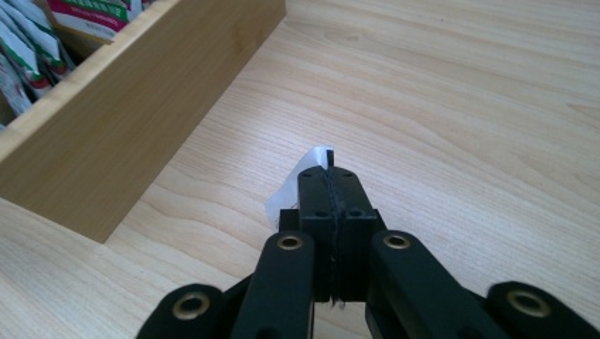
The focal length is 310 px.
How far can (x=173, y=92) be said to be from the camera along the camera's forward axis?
18.1 cm

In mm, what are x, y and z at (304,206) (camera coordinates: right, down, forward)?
(1, 10, 83)

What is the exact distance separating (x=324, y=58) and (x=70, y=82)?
167 millimetres

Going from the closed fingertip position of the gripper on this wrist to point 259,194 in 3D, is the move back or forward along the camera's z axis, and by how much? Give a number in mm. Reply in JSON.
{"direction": "forward", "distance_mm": 71}

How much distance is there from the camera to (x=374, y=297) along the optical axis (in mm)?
73

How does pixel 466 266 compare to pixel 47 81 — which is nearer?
pixel 47 81

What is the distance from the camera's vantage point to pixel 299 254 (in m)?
0.07

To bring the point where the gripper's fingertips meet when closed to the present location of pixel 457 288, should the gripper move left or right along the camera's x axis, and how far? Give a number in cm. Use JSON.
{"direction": "right", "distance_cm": 2.0}

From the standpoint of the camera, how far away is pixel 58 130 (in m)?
0.13

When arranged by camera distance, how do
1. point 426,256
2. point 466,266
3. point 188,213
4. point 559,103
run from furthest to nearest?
point 559,103 > point 188,213 > point 466,266 > point 426,256

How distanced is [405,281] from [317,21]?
0.25m

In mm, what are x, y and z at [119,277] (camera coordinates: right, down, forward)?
(-96, 58, 163)

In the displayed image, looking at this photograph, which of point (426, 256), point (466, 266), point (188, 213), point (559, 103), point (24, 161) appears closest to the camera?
point (426, 256)

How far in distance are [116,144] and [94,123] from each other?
0.71 inches

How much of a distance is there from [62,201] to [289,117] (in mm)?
134

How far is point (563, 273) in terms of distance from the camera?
0.15 metres

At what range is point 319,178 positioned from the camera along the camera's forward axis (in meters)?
0.10

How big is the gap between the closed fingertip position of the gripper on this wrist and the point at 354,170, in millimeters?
80

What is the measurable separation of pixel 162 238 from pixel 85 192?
0.04m

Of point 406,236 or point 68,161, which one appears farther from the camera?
point 68,161

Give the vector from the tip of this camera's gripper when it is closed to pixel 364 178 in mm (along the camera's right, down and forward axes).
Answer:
(30, -1, 72)

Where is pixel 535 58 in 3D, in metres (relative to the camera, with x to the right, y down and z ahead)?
(0.174, -0.082, 0.225)

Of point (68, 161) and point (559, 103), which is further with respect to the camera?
point (559, 103)

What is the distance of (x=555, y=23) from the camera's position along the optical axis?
0.797 feet

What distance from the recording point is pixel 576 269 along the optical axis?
0.15 m

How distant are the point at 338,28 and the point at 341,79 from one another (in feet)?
0.20

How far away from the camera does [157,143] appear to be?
18.4 cm
